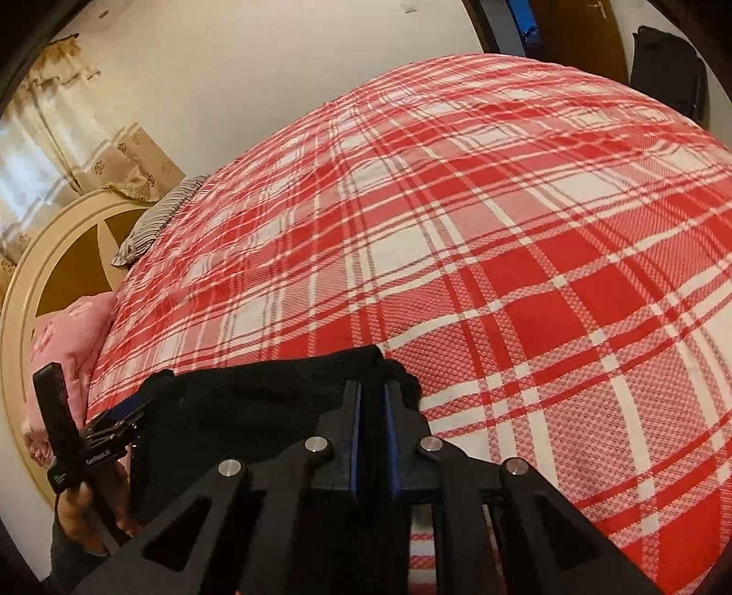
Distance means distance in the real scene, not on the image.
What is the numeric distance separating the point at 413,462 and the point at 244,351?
21.3 cm

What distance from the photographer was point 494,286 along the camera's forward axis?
0.468ft

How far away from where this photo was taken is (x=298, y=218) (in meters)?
0.345

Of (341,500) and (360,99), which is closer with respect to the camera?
(341,500)

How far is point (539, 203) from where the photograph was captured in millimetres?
165

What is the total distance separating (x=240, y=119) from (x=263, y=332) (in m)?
1.989

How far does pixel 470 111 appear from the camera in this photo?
333 millimetres

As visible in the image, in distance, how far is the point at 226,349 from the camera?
25.8 cm

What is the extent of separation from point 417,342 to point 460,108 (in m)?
0.423

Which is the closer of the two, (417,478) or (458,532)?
(458,532)

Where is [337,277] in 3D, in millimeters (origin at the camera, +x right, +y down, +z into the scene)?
(-24, -31, 229)

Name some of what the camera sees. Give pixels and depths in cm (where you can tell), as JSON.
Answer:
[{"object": "black pants", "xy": [256, 403], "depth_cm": 16.5}, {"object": "pink pillow", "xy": [68, 330]}, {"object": "cream headboard", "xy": [46, 256]}]

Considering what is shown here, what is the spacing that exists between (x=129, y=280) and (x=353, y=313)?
1.138 metres

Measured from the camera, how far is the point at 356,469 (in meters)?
0.068

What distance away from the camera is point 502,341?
122mm

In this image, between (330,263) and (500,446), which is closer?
(500,446)

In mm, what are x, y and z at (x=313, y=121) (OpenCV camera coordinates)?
(-186, -656, 787)

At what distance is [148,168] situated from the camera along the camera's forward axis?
44.42 inches
